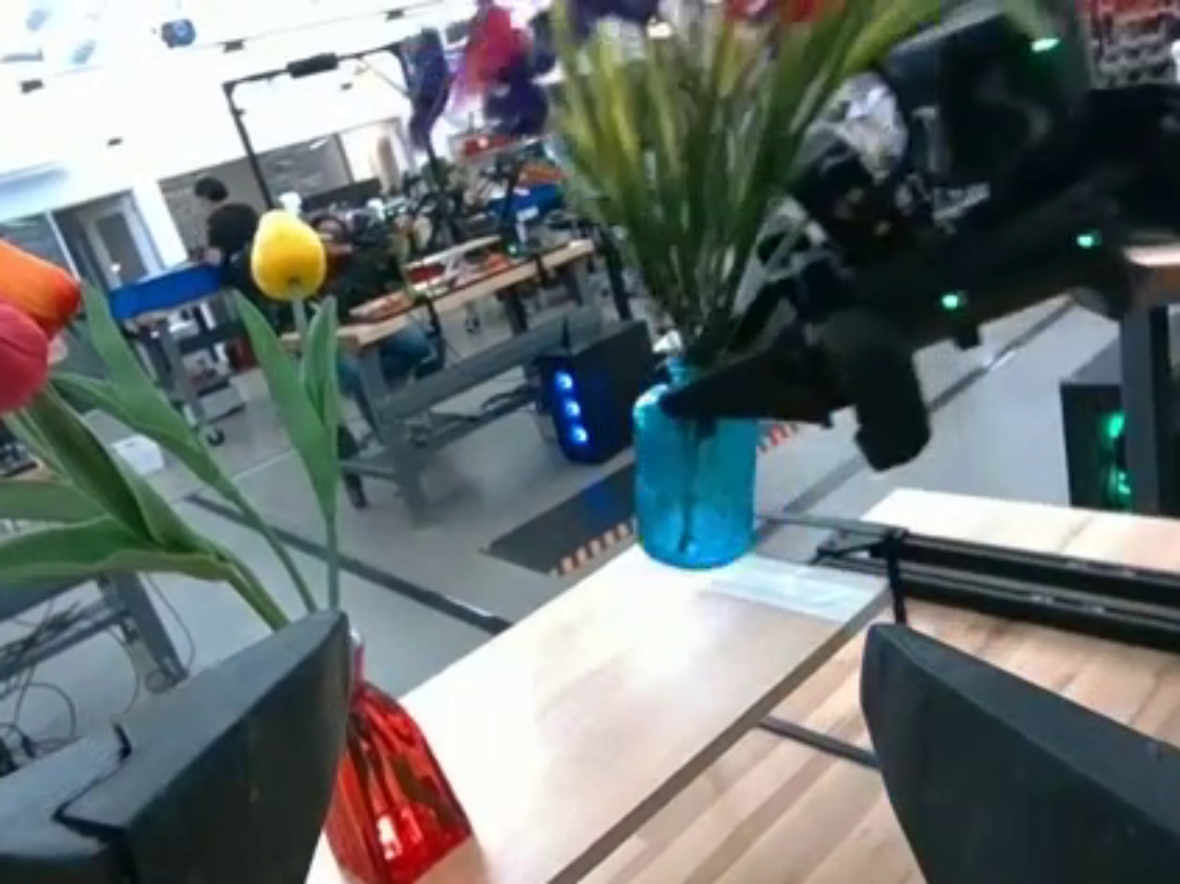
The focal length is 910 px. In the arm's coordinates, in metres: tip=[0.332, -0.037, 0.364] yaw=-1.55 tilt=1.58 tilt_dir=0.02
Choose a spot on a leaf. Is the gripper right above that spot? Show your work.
Leaf: at (4, 500)
Where the gripper would land: below the image
Offset right in the image ~ -0.193 m
Offset up in the image ~ 0.184 m
Image right, in the arm's axes = (cos(yaw), sin(yaw)) = (cos(-1.55), sin(-1.55)) = (0.021, -1.000)
Image up, in the arm's axes = (-sin(yaw), cos(yaw)) = (1.000, 0.021)
Move = offset right * image right + offset up * image up = -0.193 * (0.021, -1.000) + 0.184 * (1.000, 0.021) = (0.180, 0.197) m
Goal = tip + move = (0.332, -0.037) + (0.180, 0.197) = (0.512, 0.160) m
Length of the move = sqrt(0.180**2 + 0.197**2) = 0.267 m
Lined up (within 0.02 m)? 0.267 >= 0.02, so no
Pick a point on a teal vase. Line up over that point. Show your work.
Teal vase: at (696, 450)
Where the gripper would land: below the image
Offset right in the image ~ 0.051 m
Offset up in the image ~ 0.353 m
Image right, in the arm's axes = (cos(yaw), sin(yaw)) = (cos(-1.55), sin(-1.55)) = (0.021, -1.000)
Image up, in the arm's axes = (-sin(yaw), cos(yaw)) = (1.000, 0.021)
Move = offset right * image right + offset up * image up = 0.051 * (0.021, -1.000) + 0.353 * (1.000, 0.021) = (0.354, -0.044) m
Goal = tip + move = (0.332, -0.037) + (0.354, -0.044) = (0.686, -0.081) m
Length of the move = sqrt(0.354**2 + (-0.044)**2) = 0.357 m
Already lined up (within 0.02 m)? 0.357 >= 0.02, so no
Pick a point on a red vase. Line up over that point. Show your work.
Red vase: at (400, 824)
Where the gripper would land: below the image
Offset right in the image ~ -0.120 m
Offset up in the image ~ 0.239 m
Image right, in the arm's axes = (cos(yaw), sin(yaw)) = (cos(-1.55), sin(-1.55)) = (0.021, -1.000)
Image up, in the arm's axes = (-sin(yaw), cos(yaw)) = (1.000, 0.021)
Move = offset right * image right + offset up * image up = -0.120 * (0.021, -1.000) + 0.239 * (1.000, 0.021) = (0.236, 0.125) m
Goal = tip + move = (0.332, -0.037) + (0.236, 0.125) = (0.568, 0.088) m
Length of the move = sqrt(0.236**2 + 0.125**2) = 0.267 m
Already lined up (within 0.02 m)? 0.267 >= 0.02, so no
